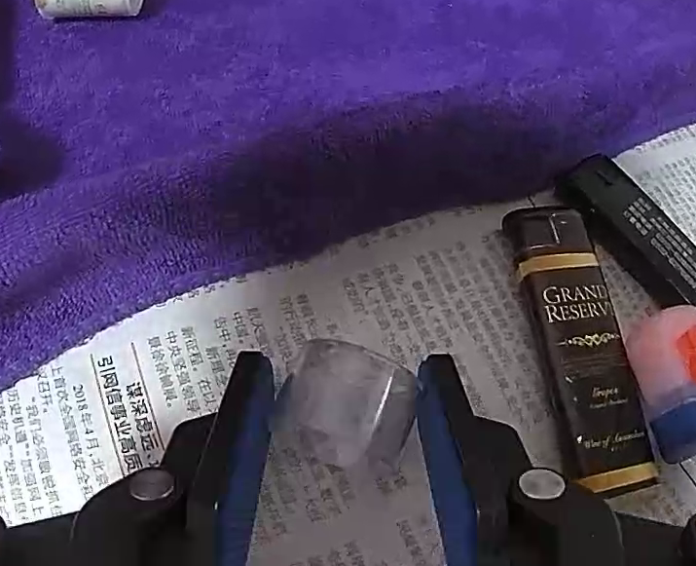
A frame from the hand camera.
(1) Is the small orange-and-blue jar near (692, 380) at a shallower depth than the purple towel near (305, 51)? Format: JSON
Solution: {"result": true}
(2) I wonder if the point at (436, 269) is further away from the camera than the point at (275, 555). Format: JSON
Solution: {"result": true}
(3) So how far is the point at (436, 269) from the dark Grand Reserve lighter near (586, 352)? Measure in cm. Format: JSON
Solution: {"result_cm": 4.3}
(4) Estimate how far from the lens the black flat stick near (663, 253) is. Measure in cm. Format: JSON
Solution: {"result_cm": 14.8}
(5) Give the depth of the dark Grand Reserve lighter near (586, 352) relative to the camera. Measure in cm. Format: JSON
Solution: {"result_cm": 13.1}
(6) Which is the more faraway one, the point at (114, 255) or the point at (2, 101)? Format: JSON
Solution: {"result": "point at (2, 101)"}
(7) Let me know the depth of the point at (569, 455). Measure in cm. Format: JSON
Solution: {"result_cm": 12.4}
